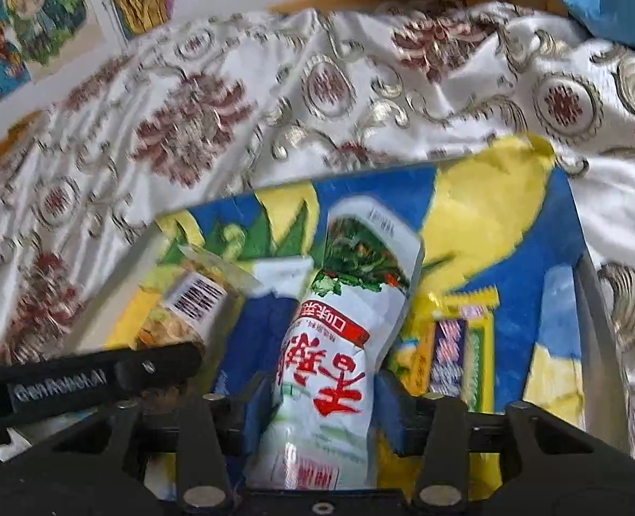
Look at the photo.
Input: How far do you reckon the white red-lettered pouch at x=345, y=342 is from the small yellow-green sachet at x=453, y=355?
Output: Roughly 2.7 inches.
Input: Quick one: depth of the surface at x=158, y=241?
Output: Roughly 14.9 inches.
Input: Would you say the white red-lettered pouch at x=345, y=342 or the small yellow-green sachet at x=453, y=355 is farther from the camera?
Output: The small yellow-green sachet.
Input: is the surface at x=628, y=40 closer than 4.8 inches to the camera
Yes or no?
Output: No.
Input: Of the surface at x=160, y=87 and the surface at x=114, y=230, which lies nearer to the camera?
Output: The surface at x=114, y=230.
